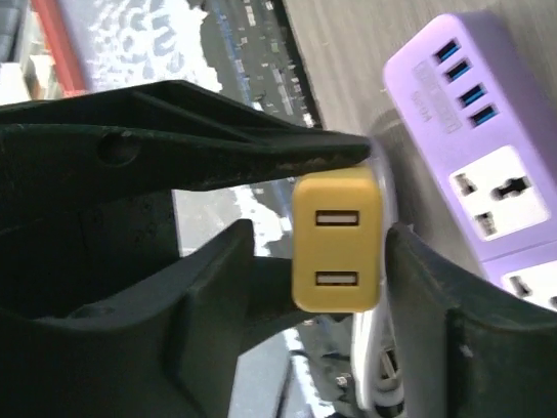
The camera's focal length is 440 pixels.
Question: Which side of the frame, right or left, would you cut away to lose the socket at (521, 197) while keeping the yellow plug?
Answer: Right

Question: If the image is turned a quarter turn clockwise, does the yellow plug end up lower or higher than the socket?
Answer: Higher

